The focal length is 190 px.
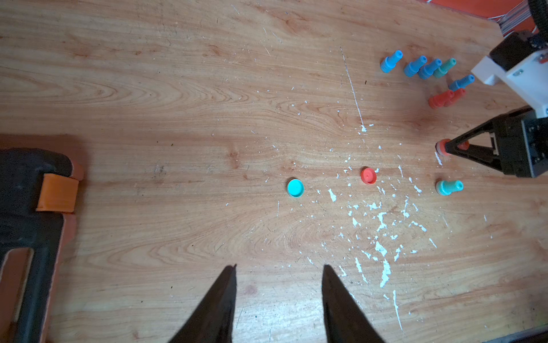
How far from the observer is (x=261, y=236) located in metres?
0.272

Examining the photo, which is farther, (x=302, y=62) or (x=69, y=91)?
(x=302, y=62)

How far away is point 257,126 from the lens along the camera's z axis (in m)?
0.311

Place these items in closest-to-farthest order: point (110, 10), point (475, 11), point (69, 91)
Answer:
point (69, 91) < point (110, 10) < point (475, 11)

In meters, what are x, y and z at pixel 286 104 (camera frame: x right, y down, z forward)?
(0.017, -0.101, 0.334)

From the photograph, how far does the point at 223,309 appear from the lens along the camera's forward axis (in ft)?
0.248

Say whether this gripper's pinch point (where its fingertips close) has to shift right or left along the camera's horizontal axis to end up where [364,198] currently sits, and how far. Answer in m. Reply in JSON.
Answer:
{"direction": "right", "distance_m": 0.147}

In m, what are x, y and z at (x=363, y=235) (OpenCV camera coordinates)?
(0.139, 0.105, 0.308)

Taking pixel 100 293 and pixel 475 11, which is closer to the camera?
pixel 100 293

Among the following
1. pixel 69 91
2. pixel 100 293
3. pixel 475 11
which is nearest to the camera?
pixel 100 293

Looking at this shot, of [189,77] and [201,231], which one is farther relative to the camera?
[189,77]

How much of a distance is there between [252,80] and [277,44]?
0.093 meters

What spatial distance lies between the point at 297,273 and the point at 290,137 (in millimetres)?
193

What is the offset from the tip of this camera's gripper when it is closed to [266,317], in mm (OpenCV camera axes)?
(-14, 133, 154)

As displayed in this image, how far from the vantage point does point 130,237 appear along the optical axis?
0.236 m

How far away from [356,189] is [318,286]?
0.153 m

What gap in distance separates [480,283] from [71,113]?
688 mm

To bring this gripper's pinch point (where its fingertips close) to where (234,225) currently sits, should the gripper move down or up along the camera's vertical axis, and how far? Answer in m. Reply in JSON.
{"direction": "down", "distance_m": 0.027}

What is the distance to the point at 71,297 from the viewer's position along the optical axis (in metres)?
0.211

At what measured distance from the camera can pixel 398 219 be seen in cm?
33.0

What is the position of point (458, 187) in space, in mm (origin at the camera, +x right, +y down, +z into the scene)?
(321, 36, 338)

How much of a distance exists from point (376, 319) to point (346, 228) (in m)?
0.126

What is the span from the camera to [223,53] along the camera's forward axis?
329 mm

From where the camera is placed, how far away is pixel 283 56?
14.10 inches

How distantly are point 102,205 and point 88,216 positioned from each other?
0.017 meters

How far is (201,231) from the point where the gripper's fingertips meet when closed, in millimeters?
192

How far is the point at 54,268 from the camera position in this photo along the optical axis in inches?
7.50
